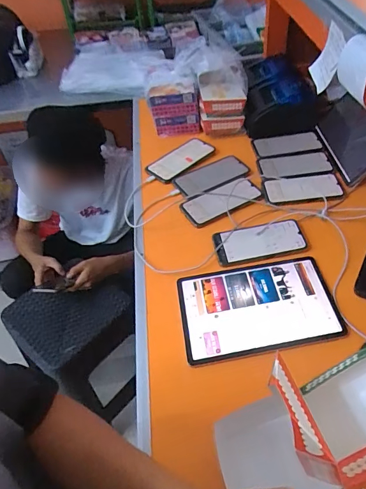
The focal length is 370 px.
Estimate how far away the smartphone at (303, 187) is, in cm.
80.7
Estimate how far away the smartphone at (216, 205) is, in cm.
78.8
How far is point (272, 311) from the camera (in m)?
0.61
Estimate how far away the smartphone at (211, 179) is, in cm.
84.8
